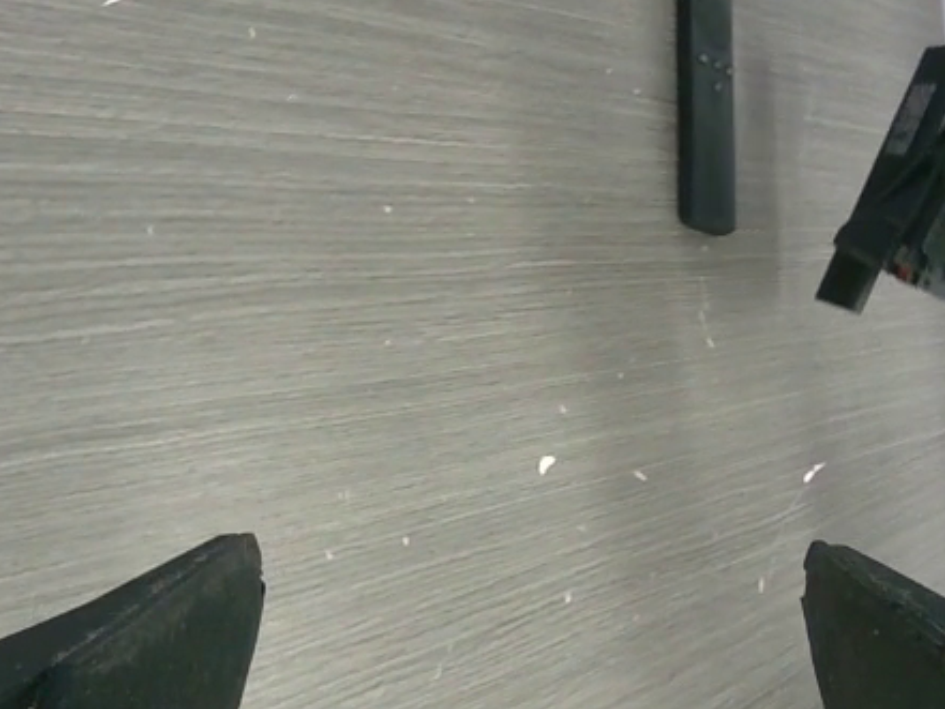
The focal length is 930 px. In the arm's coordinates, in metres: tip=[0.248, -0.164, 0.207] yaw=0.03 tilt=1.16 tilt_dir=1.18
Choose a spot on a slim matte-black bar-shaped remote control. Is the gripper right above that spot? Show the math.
Slim matte-black bar-shaped remote control: at (708, 43)
Spot straight below the gripper: (107, 554)
Offset right in the picture ≈ 0.291 m
Offset up in the picture ≈ 0.276 m
Picture right, in the arm's axes = (cos(yaw), sin(yaw)) = (cos(0.03), sin(0.03)) = (1.000, 0.030)
Picture up, in the arm's axes = (-sin(yaw), cos(yaw)) = (-0.030, 1.000)
Move = offset right × picture right + offset up × picture up = 0.291 × (1.000, 0.030) + 0.276 × (-0.030, 1.000) = (0.283, 0.285) m
Target = tip + move = (0.248, -0.164) + (0.283, 0.285) = (0.531, 0.121) m
Distance to move = √(0.283² + 0.285²) = 0.402 m
Lined up (within 0.02 m)? 0.402 ≥ 0.02, so no
